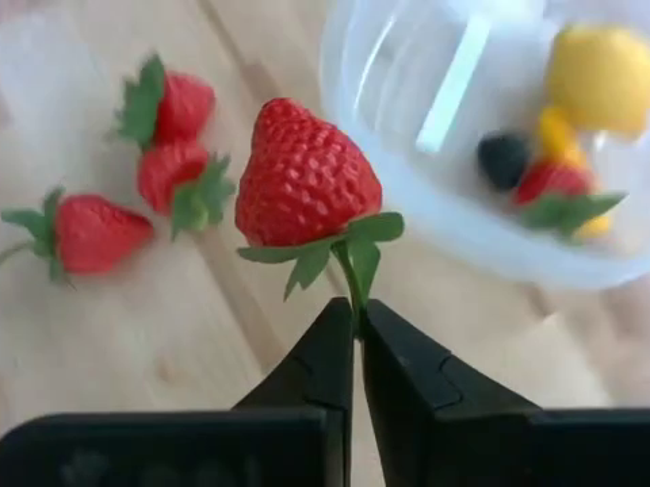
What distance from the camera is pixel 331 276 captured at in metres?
0.19

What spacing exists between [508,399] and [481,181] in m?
0.17

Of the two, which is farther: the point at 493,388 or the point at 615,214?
the point at 615,214

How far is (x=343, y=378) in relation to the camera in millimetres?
66

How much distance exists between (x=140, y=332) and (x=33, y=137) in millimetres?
96

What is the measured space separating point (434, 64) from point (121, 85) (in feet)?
0.49

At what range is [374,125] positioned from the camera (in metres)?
0.21

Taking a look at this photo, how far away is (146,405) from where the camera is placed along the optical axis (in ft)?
0.57

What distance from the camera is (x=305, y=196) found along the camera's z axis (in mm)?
107

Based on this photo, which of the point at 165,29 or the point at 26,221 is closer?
the point at 26,221

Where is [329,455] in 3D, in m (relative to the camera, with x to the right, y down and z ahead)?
(0.000, 0.017, 0.036)

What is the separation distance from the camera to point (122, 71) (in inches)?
7.83

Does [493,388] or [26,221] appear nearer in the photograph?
[493,388]

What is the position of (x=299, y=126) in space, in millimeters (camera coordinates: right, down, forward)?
(-7, -31, 118)

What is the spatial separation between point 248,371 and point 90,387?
0.06m

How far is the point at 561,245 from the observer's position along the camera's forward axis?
0.686ft

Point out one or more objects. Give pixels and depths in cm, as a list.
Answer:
- red strawberry (305, 183): 10.8 cm
- dark ball (504, 154): 19.3 cm

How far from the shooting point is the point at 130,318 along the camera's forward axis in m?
0.18
